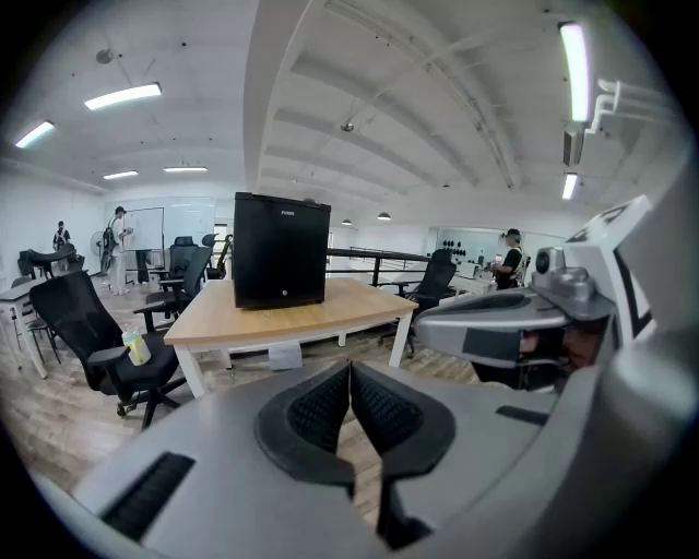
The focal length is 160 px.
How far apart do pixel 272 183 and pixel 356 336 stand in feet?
20.147

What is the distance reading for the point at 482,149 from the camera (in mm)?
2445

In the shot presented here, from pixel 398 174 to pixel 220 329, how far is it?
19.542 feet

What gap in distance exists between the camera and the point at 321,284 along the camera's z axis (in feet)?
2.771

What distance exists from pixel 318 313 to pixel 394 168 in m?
5.391

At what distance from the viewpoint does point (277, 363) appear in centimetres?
130.1

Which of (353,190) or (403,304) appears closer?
(403,304)

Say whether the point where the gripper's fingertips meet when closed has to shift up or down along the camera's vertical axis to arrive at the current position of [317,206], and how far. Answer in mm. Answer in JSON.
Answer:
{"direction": "up", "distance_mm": 391}

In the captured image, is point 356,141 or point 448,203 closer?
point 356,141

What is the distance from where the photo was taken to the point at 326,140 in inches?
132.47

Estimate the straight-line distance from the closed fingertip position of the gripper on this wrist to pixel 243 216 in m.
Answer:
0.688

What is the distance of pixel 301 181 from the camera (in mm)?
5202

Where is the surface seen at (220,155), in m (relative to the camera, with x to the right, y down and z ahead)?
(-3.928, -3.767, 3.550)

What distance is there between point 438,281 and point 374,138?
143.33 inches

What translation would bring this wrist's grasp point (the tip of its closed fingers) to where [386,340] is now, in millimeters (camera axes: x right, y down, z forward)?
(491, 776, 2014)

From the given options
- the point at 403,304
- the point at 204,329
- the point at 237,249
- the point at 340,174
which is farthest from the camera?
the point at 340,174

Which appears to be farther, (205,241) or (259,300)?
(205,241)

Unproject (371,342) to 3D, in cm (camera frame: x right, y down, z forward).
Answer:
(29.3, 81.7, 203.1)

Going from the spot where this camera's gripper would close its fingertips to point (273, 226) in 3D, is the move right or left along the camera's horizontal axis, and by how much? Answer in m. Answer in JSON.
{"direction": "left", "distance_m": 0.324}

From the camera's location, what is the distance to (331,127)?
286.9 centimetres

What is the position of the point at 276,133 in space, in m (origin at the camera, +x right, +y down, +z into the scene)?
(-1.753, -3.535, 3.051)

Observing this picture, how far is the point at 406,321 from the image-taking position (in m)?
1.071

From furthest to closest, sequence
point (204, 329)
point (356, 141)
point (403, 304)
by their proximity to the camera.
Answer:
point (356, 141) → point (403, 304) → point (204, 329)

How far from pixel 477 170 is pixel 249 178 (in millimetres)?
5645

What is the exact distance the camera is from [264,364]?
1.330 metres

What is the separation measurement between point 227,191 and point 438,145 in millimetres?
6438

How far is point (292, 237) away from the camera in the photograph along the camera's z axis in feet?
2.290
